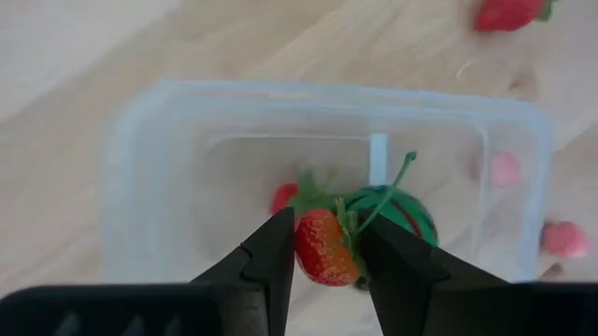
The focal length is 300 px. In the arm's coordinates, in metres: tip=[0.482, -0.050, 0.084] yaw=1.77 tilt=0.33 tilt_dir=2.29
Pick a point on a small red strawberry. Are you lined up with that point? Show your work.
Small red strawberry: pixel (287, 190)
Going straight down, the gripper lands at: (329, 223)
Error right in the picture ≈ 0.004 m
Error up in the picture ≈ -0.008 m (measured in the arm's xy plane; from this camera angle, the point appears above the landing spot)
Picture right, in the arm's axes = (cos(yaw), sin(yaw)) = (cos(1.77), sin(1.77)) = (-0.198, 0.980)
Picture up, in the arm's axes = (-sin(yaw), cos(yaw)) = (-0.980, -0.198)
Move = error right × picture right + error up × picture up = 0.004 × (-0.198, 0.980) + (-0.008) × (-0.980, -0.198) = (0.007, 0.006) m
New position = tip + move = (0.482, -0.050) + (0.007, 0.006) = (0.489, -0.044) m
Distance to move = √(0.007² + 0.006²) = 0.009 m
Lined up (within 0.02 m)? 0.009 < 0.02, so yes
